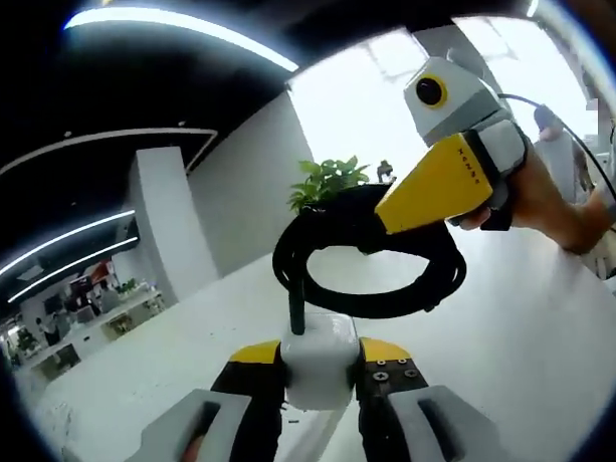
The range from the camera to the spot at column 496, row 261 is 22 centimetres.
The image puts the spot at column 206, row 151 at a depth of 313 centimetres.
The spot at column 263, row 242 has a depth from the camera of 300 centimetres.
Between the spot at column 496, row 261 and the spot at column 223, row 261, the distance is 383 centimetres.
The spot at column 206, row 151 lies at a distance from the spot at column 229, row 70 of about 166 centimetres.
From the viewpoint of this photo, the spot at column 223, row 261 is 356 centimetres away.
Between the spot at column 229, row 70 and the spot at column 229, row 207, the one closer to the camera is the spot at column 229, row 70.
